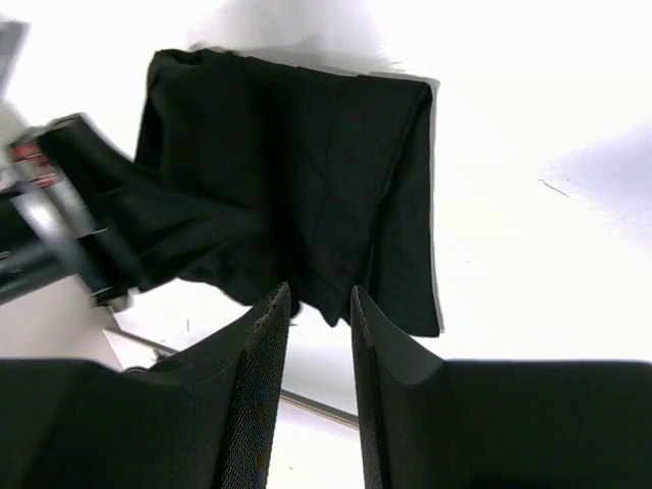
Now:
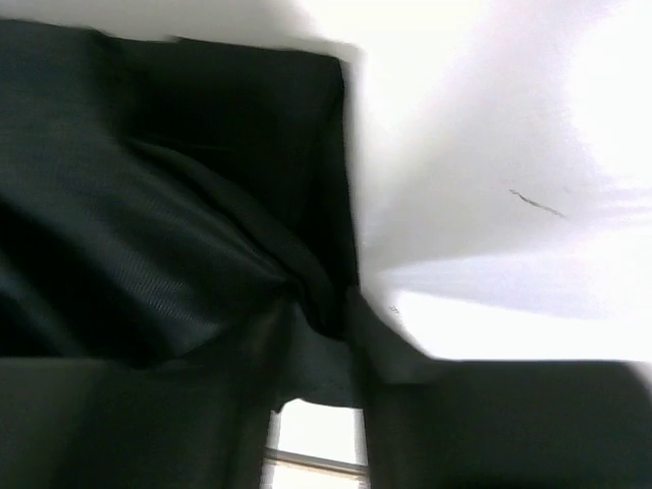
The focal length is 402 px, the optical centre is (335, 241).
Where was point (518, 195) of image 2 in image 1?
[542, 182]
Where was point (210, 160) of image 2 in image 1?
[385, 147]
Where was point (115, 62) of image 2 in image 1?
[356, 98]
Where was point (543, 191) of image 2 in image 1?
[555, 180]
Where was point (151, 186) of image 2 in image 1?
[354, 156]
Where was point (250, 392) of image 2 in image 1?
on the gripper
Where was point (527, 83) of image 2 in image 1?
[544, 121]
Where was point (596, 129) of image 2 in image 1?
[579, 147]
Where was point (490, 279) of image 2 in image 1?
[527, 240]
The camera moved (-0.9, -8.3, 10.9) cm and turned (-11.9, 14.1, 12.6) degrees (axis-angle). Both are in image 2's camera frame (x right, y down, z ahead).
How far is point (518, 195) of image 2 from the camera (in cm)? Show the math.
Same point in image 1: (542, 182)
Lens distortion: small
With the camera's turn undone = (542, 182) rotated by (11.9, -14.1, -12.6) degrees = (412, 69)
Parallax in y = 69 - 195 = -126 px
Pixels from centre = 69 - 241 = -172 px
Depth = (focal length × move down - pixels from centre × move ahead) / parallax = (402 × (-8.3) - (-172) × 10.9) / (-126) = (-3336.6 - (-1874.8)) / (-126) = -1461.8 / (-126) = 11.6 cm
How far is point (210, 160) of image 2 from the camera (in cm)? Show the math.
Same point in image 1: (385, 147)
Lens distortion: small
With the camera's turn undone = (385, 147) rotated by (11.9, -14.1, -12.6) degrees = (253, 54)
Parallax in y = 54 - 160 = -106 px
Pixels from centre = 54 - 241 = -187 px
Depth = (focal length × move down - pixels from centre × move ahead) / parallax = (402 × (-8.3) - (-187) × 10.9) / (-106) = (-3336.6 - (-2038.3)) / (-106) = -1298.3 / (-106) = 12.2 cm
